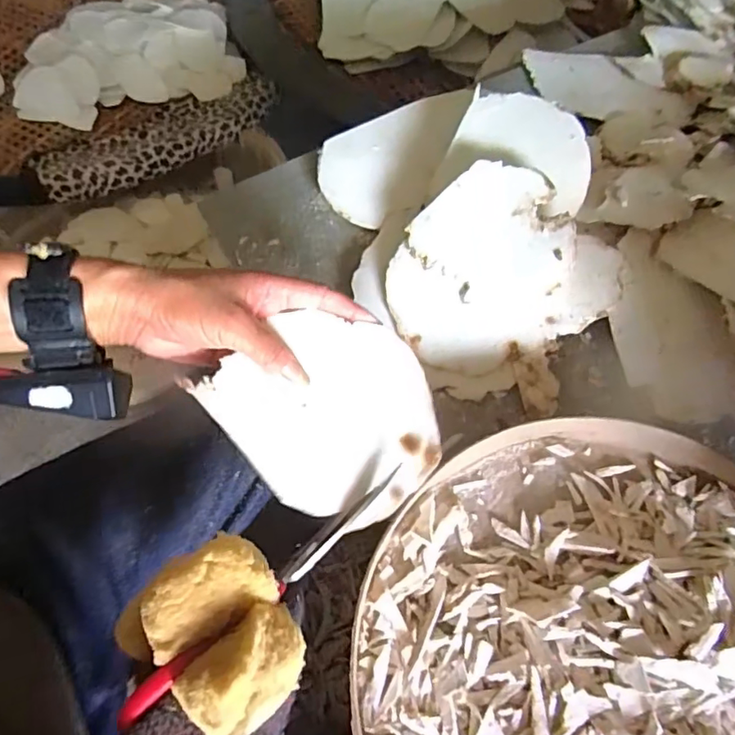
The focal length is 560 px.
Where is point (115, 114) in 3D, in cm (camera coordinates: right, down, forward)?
(-44.6, -44.7, 99.3)

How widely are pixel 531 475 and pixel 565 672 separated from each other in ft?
0.404

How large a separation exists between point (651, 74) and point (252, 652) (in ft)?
2.218

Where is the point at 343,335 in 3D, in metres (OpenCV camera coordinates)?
(-0.016, -0.021, 0.368)

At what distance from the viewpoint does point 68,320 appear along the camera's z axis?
30.9 cm

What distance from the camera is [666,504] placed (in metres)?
0.381

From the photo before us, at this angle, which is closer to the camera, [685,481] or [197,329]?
[197,329]

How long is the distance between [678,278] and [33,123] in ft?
3.438

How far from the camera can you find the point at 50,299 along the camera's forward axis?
0.994 feet

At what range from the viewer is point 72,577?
1.254 ft

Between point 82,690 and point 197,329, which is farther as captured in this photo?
point 82,690

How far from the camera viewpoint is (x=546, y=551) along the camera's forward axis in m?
0.367

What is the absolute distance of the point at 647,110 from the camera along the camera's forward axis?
0.577 m

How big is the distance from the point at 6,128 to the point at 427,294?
917 millimetres

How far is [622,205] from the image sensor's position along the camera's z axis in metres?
0.473

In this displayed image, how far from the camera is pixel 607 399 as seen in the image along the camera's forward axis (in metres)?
0.435

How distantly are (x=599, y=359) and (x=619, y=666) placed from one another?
22.2 centimetres

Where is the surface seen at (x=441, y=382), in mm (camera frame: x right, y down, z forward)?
(58, 12, 440)

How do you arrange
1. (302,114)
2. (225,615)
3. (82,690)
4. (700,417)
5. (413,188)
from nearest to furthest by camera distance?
(225,615), (82,690), (700,417), (413,188), (302,114)

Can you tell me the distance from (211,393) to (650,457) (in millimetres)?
306

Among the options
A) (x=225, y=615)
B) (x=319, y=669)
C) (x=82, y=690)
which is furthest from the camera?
(x=319, y=669)

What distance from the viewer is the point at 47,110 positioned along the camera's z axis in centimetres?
98.8

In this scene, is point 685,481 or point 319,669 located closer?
point 685,481
